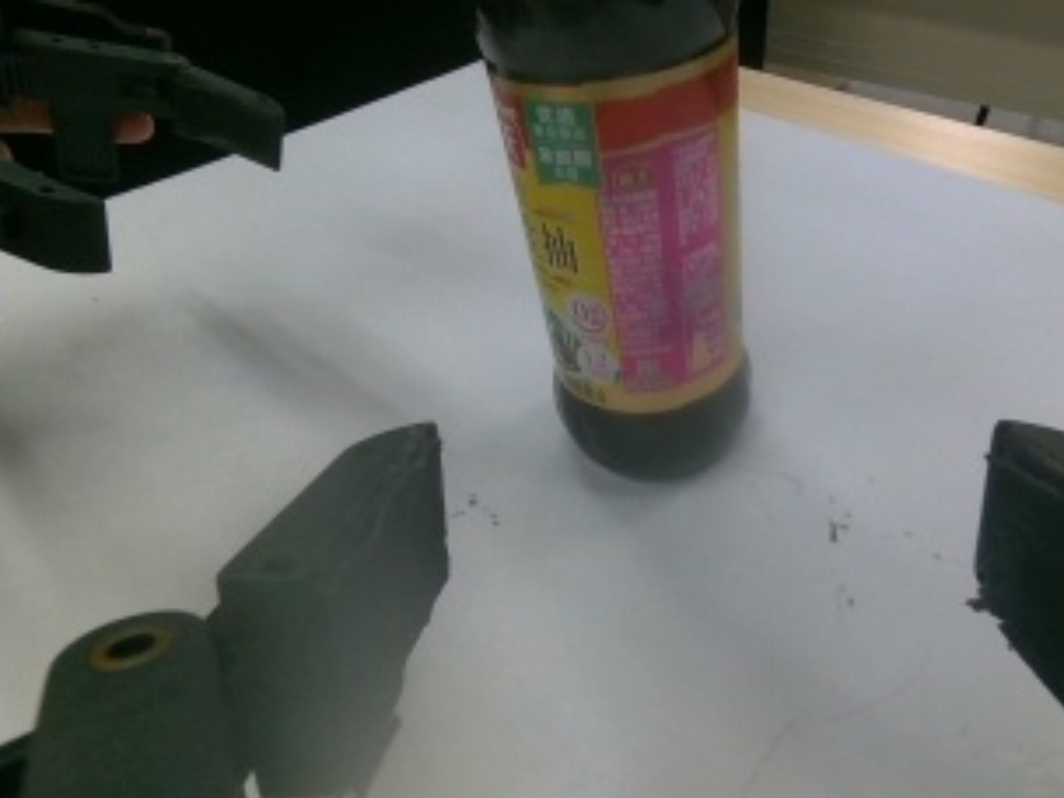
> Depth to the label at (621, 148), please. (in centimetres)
Roughly 17.1 cm.
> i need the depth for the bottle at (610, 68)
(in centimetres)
Roughly 16.0 cm.
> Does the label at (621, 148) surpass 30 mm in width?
Yes.
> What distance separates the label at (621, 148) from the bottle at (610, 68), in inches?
Roughly 0.7 in.
